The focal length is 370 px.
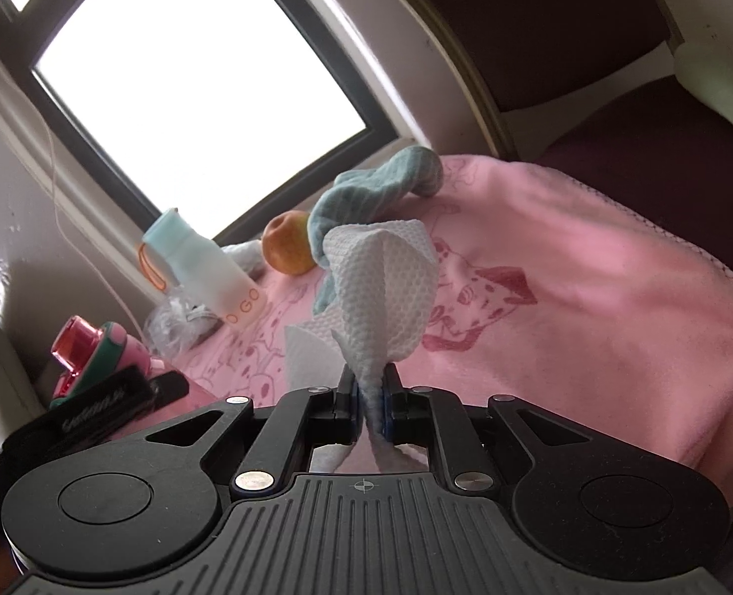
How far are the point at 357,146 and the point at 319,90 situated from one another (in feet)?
0.384

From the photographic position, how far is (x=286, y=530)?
0.046 m

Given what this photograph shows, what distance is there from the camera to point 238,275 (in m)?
0.427

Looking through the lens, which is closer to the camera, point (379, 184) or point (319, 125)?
point (379, 184)

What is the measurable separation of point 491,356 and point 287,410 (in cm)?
17.9

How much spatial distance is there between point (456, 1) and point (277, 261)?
1.198 ft

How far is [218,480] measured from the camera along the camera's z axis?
0.217 feet

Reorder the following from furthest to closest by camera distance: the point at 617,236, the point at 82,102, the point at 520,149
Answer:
the point at 82,102 > the point at 520,149 > the point at 617,236

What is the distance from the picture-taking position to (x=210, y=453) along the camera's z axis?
0.213ft

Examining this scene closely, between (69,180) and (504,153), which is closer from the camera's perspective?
(504,153)

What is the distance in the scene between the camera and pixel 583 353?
201 mm

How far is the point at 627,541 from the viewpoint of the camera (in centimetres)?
3.6

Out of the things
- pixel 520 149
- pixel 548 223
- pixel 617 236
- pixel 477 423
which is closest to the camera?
pixel 477 423

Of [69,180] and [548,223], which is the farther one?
[69,180]

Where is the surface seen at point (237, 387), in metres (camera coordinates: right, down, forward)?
(-0.136, 0.095, 0.369)

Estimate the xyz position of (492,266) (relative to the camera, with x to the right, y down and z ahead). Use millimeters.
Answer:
(102, -25, 290)

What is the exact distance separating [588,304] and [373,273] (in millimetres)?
174

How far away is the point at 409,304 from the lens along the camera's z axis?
136 millimetres

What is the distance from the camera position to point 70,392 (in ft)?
0.542

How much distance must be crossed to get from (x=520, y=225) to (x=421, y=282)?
0.691 ft

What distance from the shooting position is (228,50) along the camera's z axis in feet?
1.566

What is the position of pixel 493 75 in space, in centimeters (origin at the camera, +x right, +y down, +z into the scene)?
(13.9, -24.1, 33.7)

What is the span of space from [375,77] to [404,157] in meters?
0.218
